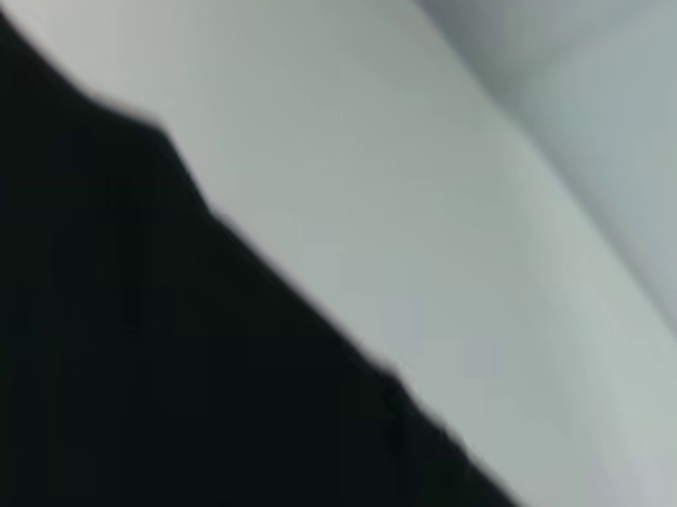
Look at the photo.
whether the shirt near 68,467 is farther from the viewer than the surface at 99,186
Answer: no
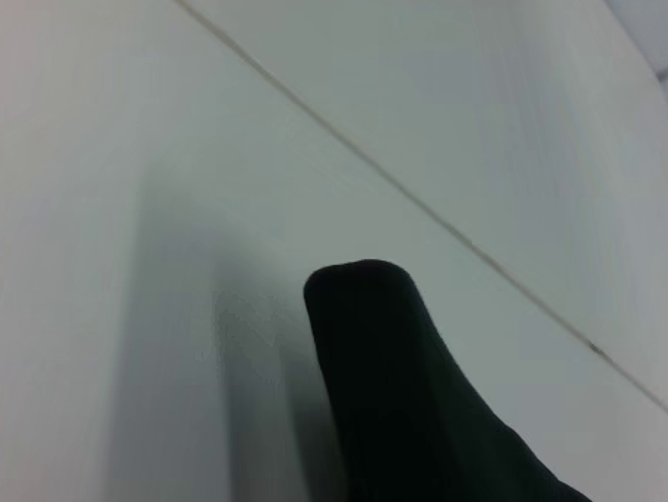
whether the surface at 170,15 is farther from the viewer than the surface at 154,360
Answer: yes
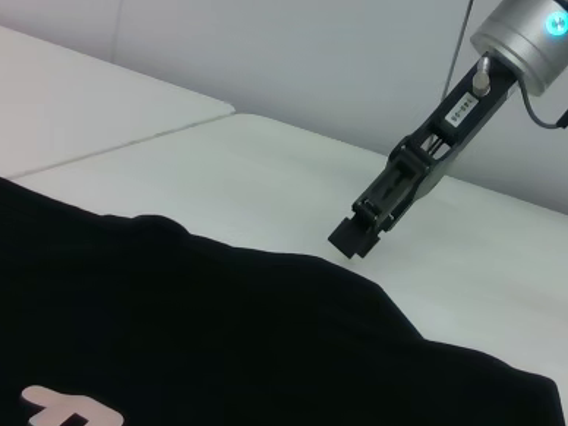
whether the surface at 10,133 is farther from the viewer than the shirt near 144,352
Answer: yes
